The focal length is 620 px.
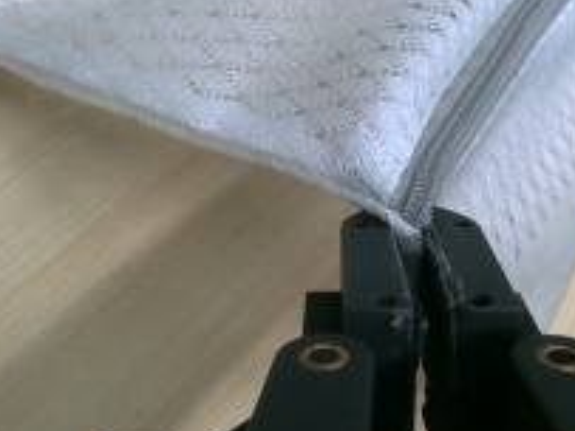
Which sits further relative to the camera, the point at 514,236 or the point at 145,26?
the point at 514,236

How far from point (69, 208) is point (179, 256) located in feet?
0.087

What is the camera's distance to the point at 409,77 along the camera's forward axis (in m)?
0.124

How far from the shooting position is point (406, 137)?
0.394ft

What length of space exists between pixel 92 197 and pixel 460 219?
85mm

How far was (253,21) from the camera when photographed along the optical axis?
13.7cm

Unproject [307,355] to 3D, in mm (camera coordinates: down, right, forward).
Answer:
(16, 2, 72)

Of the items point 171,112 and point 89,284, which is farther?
point 89,284

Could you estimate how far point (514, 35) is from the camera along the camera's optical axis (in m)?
0.164

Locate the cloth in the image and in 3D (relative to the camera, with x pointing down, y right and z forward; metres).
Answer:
[409,228], at (0.002, 0.022, 0.107)

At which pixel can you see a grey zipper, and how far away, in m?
[516,52], 0.162 m

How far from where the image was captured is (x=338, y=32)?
134 millimetres

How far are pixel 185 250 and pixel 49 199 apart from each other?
1.24 inches

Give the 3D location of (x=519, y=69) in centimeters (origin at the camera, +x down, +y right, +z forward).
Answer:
(-4.0, 6.3, 16.2)

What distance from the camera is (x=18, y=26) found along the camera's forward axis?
0.141 m

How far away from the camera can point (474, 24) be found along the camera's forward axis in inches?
5.94

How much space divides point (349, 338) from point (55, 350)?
80 mm

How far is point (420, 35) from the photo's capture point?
133mm

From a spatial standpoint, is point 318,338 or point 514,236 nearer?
point 318,338
